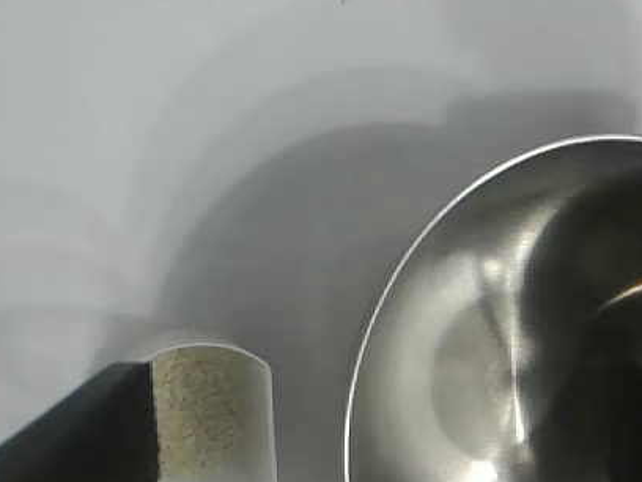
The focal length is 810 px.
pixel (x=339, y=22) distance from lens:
354 mm
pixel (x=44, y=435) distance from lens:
99 mm
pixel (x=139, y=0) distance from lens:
338 mm
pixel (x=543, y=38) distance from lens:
373 mm
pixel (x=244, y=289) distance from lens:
354 mm
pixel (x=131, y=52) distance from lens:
339 mm
